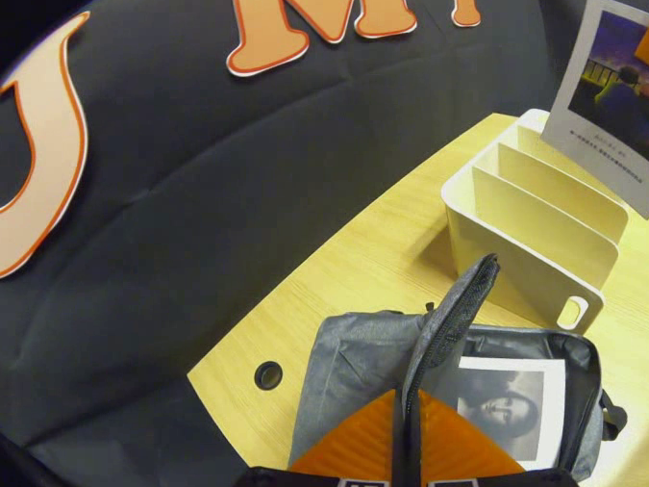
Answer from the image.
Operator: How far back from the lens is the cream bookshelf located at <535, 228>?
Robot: 13.8 in from the camera.
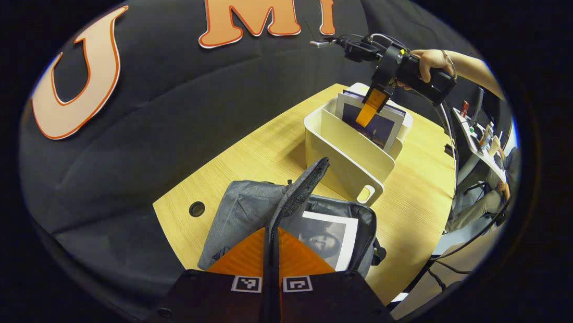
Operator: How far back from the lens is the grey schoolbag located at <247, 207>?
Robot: 16.3 in from the camera.
